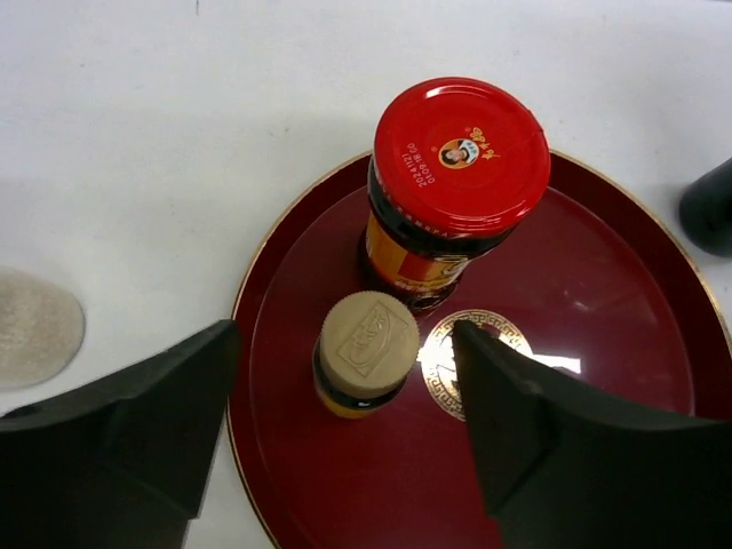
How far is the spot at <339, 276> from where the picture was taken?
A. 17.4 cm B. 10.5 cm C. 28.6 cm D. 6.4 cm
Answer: C
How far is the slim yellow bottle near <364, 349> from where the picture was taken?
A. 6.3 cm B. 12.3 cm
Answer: B
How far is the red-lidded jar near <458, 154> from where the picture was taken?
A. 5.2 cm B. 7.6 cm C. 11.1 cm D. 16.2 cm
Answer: D
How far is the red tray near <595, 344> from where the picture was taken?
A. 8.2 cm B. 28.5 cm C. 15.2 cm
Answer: B
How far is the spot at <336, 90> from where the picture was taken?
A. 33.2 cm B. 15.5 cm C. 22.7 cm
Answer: A
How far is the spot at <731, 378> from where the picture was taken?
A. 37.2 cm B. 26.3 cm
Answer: B
